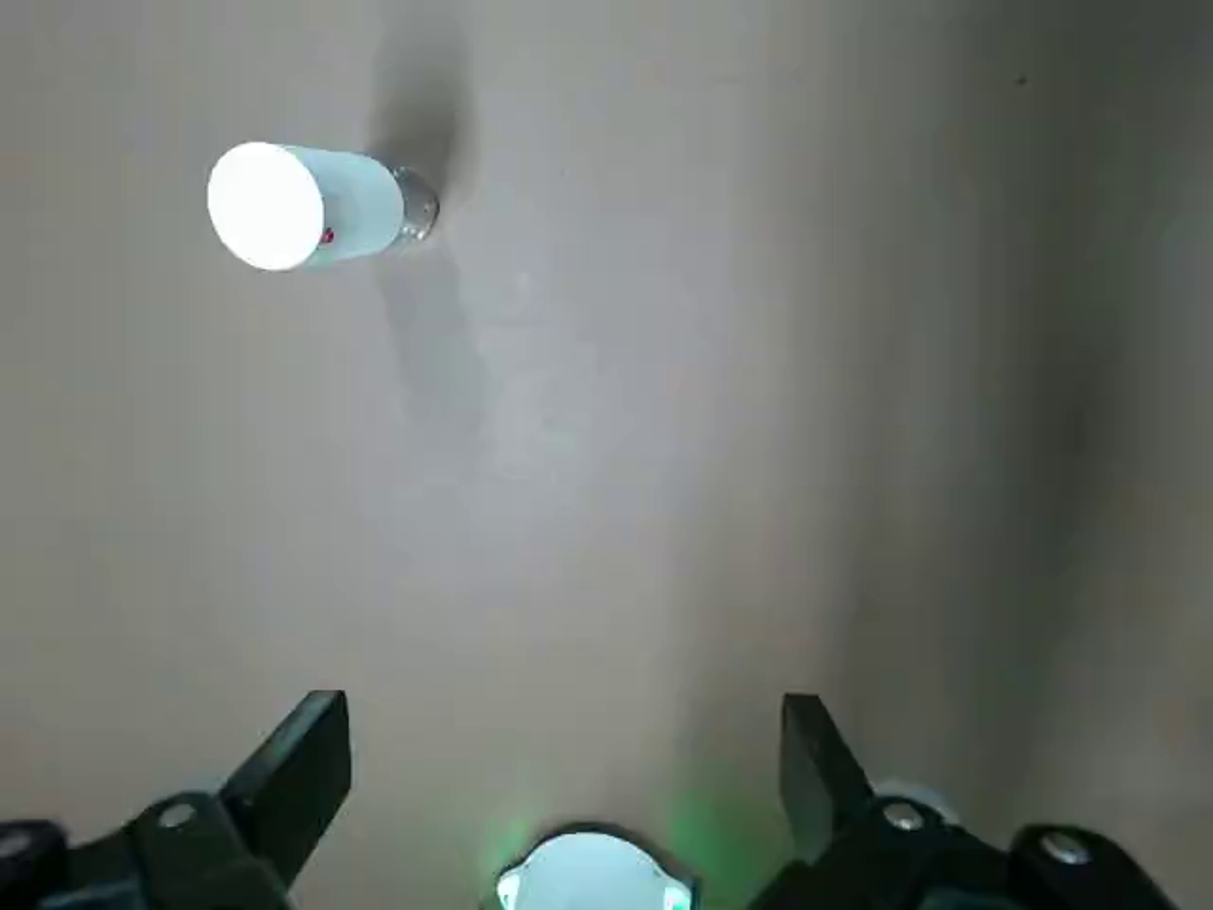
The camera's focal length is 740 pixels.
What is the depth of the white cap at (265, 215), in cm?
34.9
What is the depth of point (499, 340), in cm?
55.1
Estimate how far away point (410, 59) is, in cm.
49.2
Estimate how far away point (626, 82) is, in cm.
48.5
